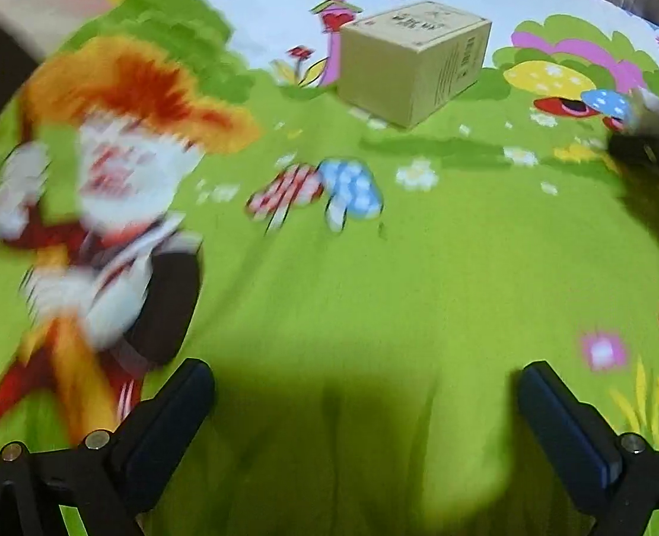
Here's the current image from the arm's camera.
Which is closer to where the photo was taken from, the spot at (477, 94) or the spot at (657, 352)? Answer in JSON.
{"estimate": "spot at (657, 352)"}

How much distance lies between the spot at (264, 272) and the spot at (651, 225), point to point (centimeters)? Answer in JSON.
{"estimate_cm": 19.6}

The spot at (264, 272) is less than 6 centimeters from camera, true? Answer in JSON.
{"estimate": false}

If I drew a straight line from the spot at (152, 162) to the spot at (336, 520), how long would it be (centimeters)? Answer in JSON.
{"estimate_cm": 16.8}

